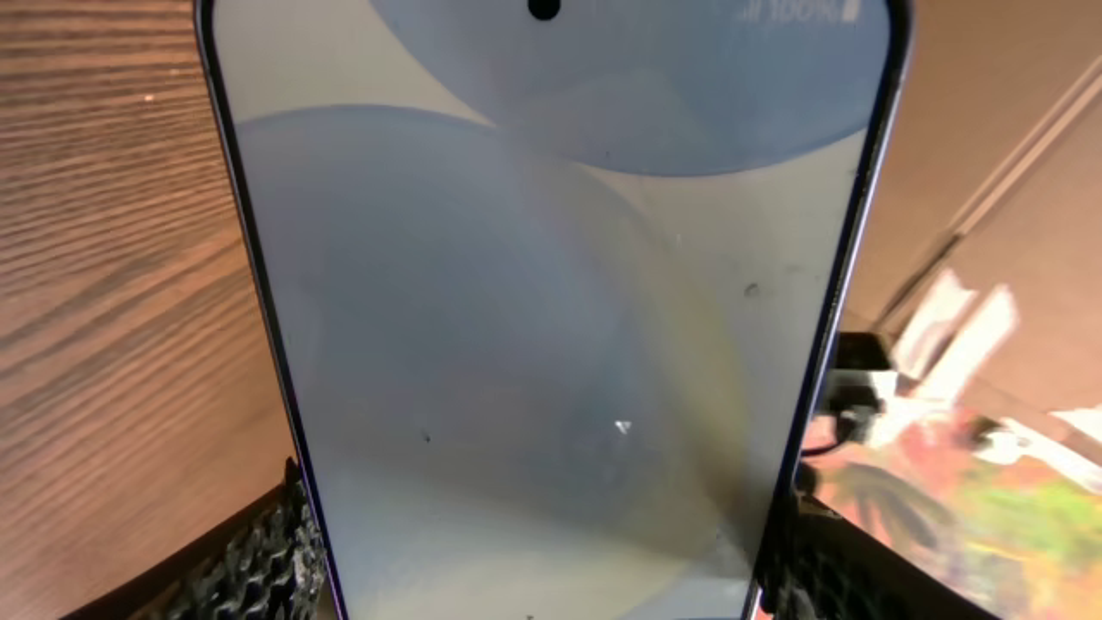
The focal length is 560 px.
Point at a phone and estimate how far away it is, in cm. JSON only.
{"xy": [553, 181], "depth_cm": 6.7}
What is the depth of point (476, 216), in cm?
6.9
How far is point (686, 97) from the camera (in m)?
0.062
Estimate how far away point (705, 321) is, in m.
0.074
